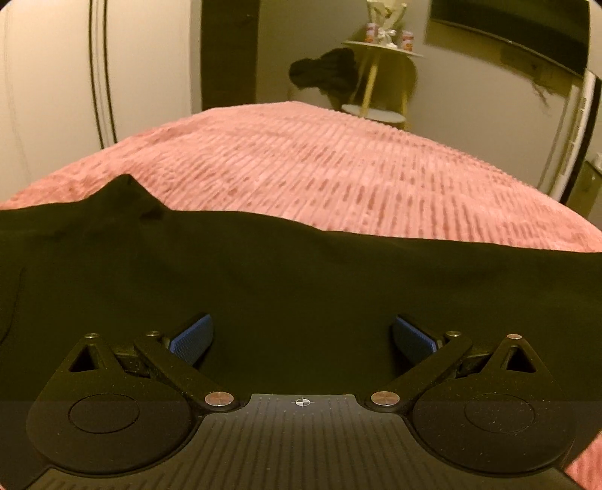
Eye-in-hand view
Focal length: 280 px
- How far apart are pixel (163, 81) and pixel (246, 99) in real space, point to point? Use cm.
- 148.5 centimetres
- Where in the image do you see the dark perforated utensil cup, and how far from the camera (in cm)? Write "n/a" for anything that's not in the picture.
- n/a
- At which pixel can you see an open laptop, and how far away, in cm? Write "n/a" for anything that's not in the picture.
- n/a
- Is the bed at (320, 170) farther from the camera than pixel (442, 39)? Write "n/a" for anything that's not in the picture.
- No
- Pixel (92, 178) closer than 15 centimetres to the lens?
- No
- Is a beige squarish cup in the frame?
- No
